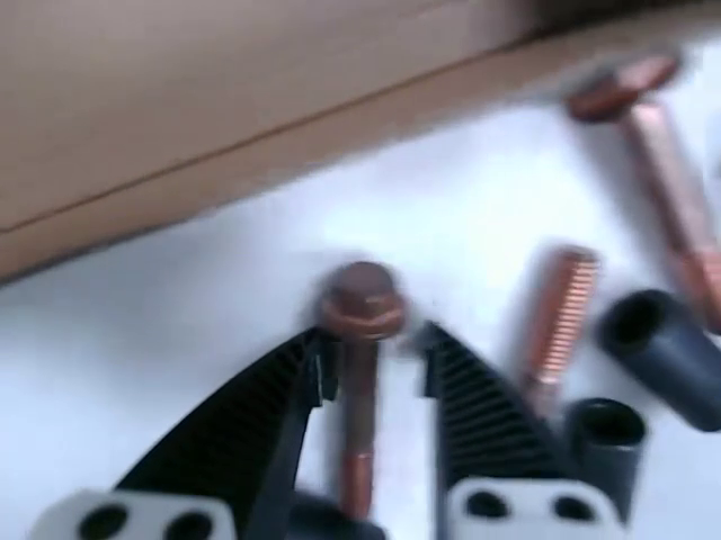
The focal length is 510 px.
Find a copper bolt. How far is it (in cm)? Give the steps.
Position in the image: (559, 314)
Opposite edges: (531, 323), (577, 337)
Span in pixels = sqrt((577 - 531)**2 + (337 - 323)**2) = 48 px
Actual span ~ 1.0 cm
Distance from the camera = focal length * actual span / span in pixels = 510 * 1.0 / 48 = 10.6 cm
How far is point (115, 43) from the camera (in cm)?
9.2
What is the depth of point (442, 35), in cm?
9.2
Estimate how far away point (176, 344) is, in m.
0.12
